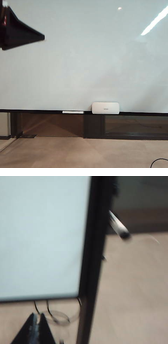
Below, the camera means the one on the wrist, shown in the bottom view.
How far laterally do the gripper fingers have to travel to be aligned with the marker pen located at 118,225?
1. right by 4 inches
2. left by 4 inches
1.
